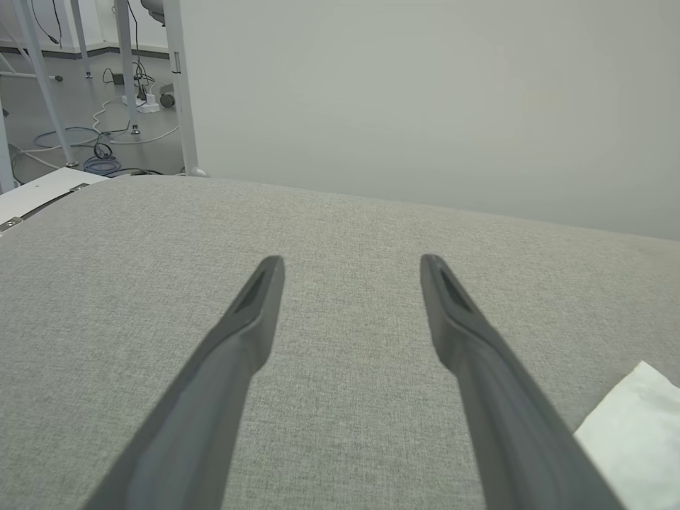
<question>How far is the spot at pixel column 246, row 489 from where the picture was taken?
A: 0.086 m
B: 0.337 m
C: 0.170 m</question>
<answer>C</answer>
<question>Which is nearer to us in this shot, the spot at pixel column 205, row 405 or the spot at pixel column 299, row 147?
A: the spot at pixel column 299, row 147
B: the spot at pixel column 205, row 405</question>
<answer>B</answer>
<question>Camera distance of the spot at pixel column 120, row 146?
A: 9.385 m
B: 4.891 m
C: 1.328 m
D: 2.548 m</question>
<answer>C</answer>
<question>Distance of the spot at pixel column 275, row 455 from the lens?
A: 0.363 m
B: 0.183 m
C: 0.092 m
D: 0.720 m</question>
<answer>B</answer>
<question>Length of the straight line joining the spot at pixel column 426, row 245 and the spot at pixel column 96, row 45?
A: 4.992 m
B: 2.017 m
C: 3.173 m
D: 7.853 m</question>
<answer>C</answer>
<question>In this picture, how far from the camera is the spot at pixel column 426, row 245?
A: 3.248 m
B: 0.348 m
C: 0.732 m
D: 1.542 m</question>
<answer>B</answer>
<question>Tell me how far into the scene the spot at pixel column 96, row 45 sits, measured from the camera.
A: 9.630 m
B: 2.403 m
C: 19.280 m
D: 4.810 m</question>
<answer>B</answer>
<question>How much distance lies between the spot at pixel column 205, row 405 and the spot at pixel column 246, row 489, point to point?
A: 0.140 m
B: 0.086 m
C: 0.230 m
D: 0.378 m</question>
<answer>A</answer>
